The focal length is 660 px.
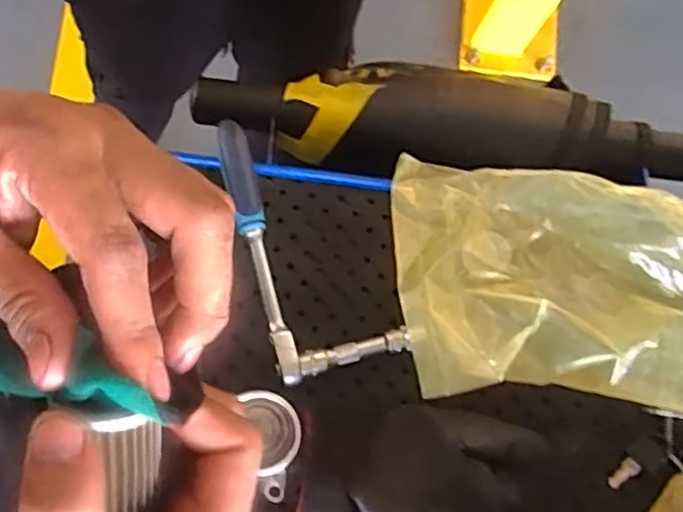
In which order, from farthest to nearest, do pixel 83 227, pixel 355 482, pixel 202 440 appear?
pixel 355 482, pixel 202 440, pixel 83 227

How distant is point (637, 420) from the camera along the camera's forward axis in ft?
1.56

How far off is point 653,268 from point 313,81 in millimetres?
283

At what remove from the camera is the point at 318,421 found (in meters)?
0.44

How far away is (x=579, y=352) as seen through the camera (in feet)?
1.50

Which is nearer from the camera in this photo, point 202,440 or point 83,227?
point 83,227

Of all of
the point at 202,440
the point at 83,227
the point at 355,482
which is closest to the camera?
the point at 83,227

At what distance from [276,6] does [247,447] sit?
0.53 metres

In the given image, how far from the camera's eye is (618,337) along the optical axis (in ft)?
1.49

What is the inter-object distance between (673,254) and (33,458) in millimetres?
416

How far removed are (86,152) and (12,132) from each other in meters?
0.02

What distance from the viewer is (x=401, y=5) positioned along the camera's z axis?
1.91 metres

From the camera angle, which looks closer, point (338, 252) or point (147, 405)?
point (147, 405)

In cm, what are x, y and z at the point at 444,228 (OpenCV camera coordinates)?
(6.6, -1.5, 47.8)

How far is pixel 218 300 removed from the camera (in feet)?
0.67

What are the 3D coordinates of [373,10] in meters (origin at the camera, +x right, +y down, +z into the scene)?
(0.066, -0.646, 1.937)

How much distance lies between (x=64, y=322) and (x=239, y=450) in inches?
2.95

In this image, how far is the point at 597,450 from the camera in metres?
0.47

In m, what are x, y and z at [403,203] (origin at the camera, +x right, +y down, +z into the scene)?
(0.040, -0.033, 0.489)

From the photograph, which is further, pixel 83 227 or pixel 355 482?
pixel 355 482

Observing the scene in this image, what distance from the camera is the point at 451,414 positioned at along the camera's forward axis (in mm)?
445

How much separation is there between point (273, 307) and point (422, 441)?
131mm

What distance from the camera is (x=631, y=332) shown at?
0.46 m
